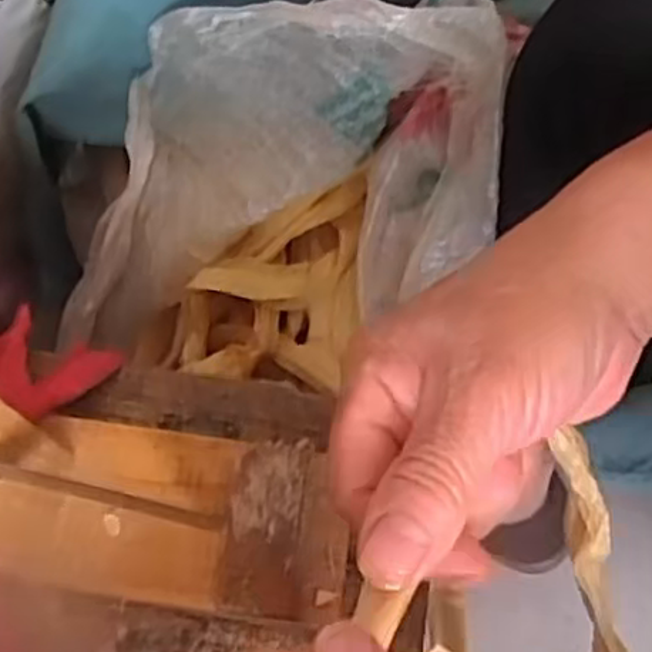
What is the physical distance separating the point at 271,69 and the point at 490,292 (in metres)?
0.283

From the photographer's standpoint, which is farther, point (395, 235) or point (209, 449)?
point (395, 235)

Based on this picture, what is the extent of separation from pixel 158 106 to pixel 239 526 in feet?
1.032

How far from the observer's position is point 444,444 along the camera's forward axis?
0.814ft

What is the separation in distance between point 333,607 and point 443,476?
108 mm

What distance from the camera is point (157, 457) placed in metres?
0.350

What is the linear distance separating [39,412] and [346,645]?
0.176m

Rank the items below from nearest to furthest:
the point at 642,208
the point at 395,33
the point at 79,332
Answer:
1. the point at 642,208
2. the point at 395,33
3. the point at 79,332

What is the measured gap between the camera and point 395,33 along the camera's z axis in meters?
0.459

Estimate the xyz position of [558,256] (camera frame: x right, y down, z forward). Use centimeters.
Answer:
(6.7, -2.1, 26.6)

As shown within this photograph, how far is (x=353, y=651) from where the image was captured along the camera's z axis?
222 millimetres

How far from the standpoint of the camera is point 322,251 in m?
0.548

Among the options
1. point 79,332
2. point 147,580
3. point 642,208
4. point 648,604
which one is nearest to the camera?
point 642,208

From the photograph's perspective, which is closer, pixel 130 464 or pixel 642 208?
pixel 642 208

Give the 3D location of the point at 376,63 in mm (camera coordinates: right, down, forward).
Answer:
(27, -141, 474)

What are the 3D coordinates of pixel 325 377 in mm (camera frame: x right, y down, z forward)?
(-1, 27, 522)

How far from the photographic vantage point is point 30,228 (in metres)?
0.704

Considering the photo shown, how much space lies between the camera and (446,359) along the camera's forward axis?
0.257 m

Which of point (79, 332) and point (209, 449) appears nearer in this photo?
point (209, 449)

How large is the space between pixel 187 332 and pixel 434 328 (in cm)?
28.4

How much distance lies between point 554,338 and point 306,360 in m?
0.279

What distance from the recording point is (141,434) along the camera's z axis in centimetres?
35.2

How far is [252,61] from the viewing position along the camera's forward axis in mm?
503
